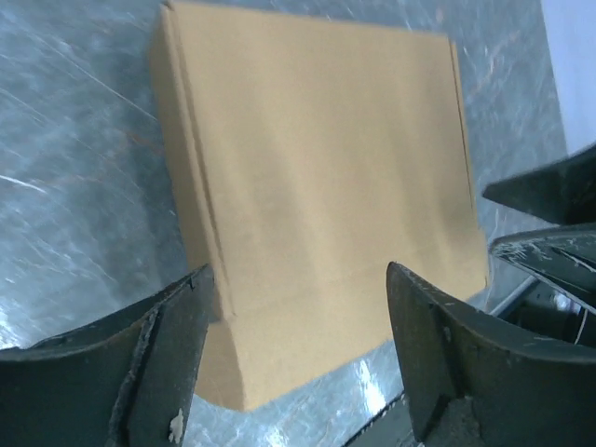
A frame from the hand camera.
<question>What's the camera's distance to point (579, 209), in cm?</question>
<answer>30.1 cm</answer>
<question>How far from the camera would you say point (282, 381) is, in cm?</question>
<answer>23.0 cm</answer>
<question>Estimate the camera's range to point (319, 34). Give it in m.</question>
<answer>0.251 m</answer>
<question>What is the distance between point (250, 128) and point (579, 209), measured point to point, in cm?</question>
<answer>27.8 cm</answer>
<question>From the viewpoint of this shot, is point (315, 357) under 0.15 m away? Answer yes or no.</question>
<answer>no</answer>
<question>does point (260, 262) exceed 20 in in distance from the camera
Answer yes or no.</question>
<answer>no</answer>
